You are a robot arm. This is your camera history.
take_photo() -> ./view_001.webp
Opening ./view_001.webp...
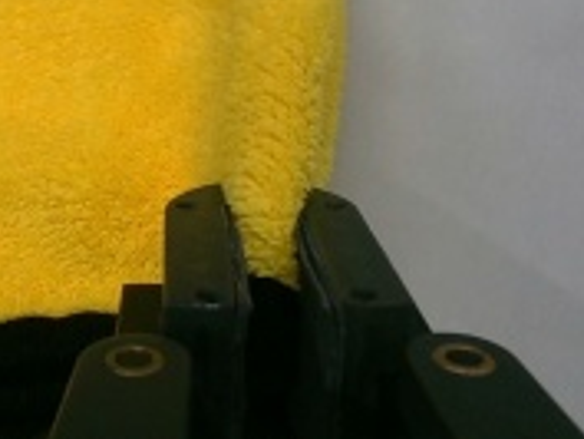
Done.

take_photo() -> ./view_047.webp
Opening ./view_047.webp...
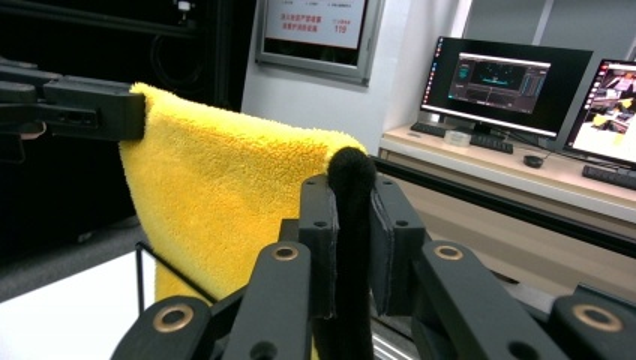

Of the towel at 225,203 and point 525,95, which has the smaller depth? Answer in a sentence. The closer one is the towel at 225,203.
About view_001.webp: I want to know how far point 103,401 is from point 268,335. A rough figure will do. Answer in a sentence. It comes to 32 millimetres.
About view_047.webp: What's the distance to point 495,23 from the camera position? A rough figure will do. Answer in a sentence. I'd estimate 1603 millimetres.
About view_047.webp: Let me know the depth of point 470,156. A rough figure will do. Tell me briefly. Roughly 1209 millimetres from the viewpoint.
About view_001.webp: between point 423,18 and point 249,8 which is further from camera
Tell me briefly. Point 423,18.
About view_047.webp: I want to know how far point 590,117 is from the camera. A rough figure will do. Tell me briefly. Maybe 1260 millimetres.
